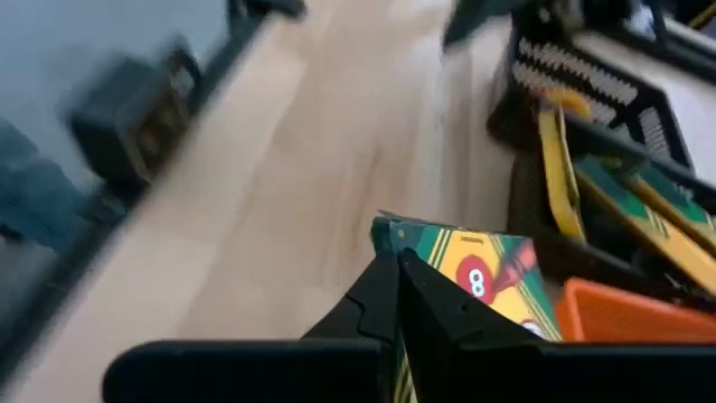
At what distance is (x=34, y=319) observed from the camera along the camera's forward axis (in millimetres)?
141

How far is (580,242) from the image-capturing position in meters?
0.202

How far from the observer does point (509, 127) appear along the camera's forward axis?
0.914ft

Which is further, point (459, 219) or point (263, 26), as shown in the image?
point (263, 26)

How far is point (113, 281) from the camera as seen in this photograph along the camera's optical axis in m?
0.156

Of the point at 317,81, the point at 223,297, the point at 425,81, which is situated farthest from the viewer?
the point at 425,81

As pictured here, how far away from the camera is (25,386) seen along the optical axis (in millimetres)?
131

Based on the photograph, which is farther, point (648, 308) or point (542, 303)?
point (648, 308)

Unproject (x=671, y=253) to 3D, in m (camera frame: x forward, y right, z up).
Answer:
(0.200, 0.174, -0.028)

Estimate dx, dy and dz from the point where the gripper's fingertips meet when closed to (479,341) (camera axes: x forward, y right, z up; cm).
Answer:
(-5.2, 0.8, -0.3)

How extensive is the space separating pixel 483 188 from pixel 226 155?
170 millimetres

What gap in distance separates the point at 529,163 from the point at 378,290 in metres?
0.209

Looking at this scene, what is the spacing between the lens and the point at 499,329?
61 millimetres

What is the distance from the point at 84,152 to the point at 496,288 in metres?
0.187

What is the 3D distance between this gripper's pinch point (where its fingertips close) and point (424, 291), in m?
0.032

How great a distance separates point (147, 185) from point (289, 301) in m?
0.093

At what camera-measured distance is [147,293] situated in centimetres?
15.8

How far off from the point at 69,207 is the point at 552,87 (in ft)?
1.192

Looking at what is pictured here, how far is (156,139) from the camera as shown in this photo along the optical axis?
0.185 metres

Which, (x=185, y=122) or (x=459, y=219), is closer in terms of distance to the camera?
(x=185, y=122)

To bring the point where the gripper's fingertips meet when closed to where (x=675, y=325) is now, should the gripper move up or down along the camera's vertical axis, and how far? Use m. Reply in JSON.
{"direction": "down", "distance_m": 0.040}

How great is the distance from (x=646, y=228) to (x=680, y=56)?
1.501ft

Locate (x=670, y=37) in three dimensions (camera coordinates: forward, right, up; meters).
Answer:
(0.515, 0.444, 0.238)

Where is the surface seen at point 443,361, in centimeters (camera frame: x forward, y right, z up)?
(6.3, 1.5, -2.7)

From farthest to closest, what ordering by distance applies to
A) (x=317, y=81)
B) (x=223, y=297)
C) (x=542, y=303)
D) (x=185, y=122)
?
(x=317, y=81) > (x=185, y=122) > (x=223, y=297) > (x=542, y=303)

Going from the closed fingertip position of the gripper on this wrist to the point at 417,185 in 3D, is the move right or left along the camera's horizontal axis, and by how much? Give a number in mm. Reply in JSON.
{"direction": "right", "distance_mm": 27}

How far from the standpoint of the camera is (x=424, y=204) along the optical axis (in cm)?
23.0
